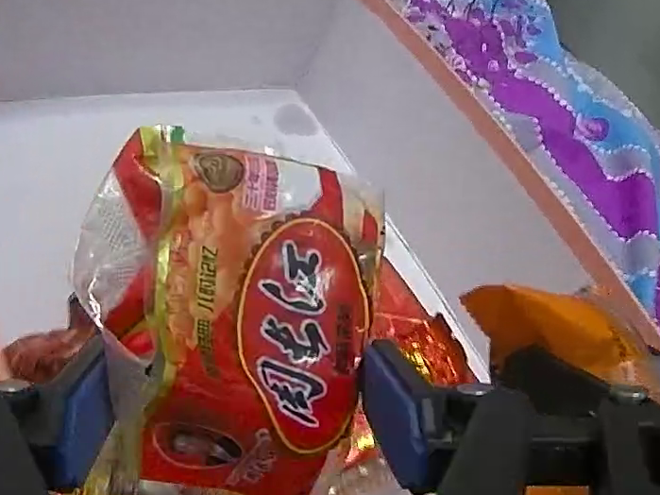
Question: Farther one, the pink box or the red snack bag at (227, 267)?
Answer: pink box

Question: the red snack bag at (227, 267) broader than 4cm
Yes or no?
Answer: Yes.

